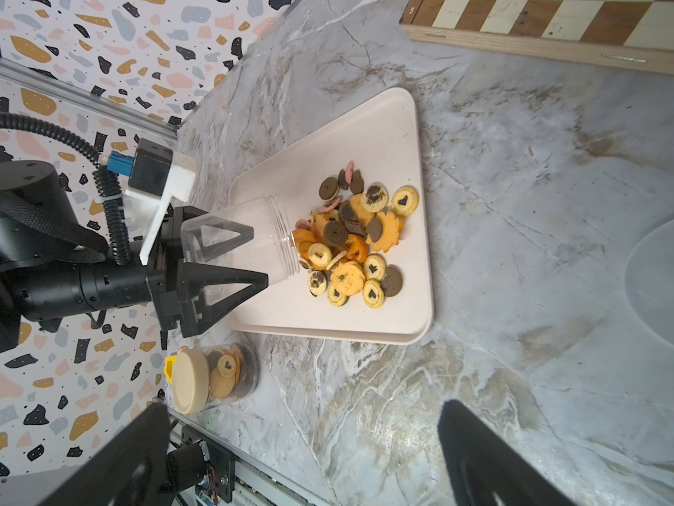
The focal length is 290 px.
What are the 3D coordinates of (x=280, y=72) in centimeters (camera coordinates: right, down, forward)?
(-10.3, -29.8, 50.7)

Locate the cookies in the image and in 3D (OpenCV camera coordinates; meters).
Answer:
(355, 244), at (0.019, -0.010, 0.345)

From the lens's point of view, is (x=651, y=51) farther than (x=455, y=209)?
No

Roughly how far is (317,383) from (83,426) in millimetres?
654

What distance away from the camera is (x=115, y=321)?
2.289ft

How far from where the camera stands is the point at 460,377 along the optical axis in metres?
0.283

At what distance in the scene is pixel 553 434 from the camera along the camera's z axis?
0.786 feet

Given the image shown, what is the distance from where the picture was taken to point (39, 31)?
1.692 ft

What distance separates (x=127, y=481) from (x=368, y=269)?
29.0 cm

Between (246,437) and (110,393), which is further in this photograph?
(110,393)

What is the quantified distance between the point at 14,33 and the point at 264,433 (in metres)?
0.859

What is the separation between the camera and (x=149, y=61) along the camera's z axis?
61.6 cm

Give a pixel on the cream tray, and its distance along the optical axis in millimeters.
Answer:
[381, 126], 358 millimeters

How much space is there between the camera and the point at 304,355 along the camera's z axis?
0.407 metres

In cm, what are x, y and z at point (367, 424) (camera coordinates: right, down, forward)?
(3.2, 18.0, 33.7)

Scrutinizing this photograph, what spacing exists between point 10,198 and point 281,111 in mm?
395

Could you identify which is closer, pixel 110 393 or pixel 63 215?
pixel 63 215

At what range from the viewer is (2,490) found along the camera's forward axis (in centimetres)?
31.7

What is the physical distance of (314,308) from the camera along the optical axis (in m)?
0.400
